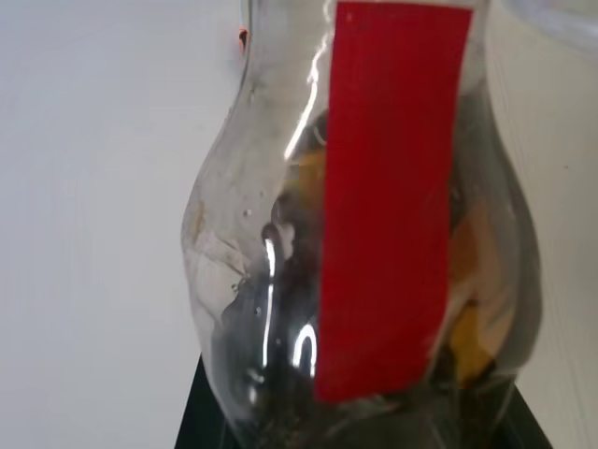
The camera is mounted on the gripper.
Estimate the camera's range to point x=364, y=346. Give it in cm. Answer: 8.6
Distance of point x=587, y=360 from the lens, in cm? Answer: 20.4
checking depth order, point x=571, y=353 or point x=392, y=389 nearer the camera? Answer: point x=392, y=389
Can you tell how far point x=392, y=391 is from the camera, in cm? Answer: 6.0
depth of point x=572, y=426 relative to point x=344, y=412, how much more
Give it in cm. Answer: 15.8
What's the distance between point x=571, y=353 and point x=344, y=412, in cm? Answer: 22.1
